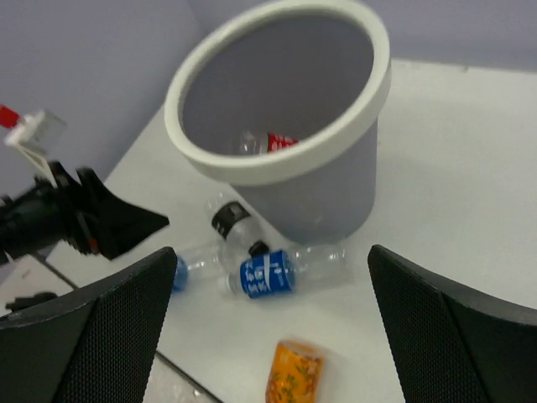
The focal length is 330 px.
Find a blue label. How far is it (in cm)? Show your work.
Pixel: (267, 274)
Edge pixels: (241, 279), (292, 269)
Size in pixels = √((292 - 241)² + (279 - 269)²) = 52 px
Actual size ≈ 7.7 cm
Distance = focal length · actual size / size in pixels = 330 · 7.7 / 52 = 48.9 cm
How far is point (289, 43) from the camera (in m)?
0.44
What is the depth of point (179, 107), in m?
0.38
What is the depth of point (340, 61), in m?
0.42
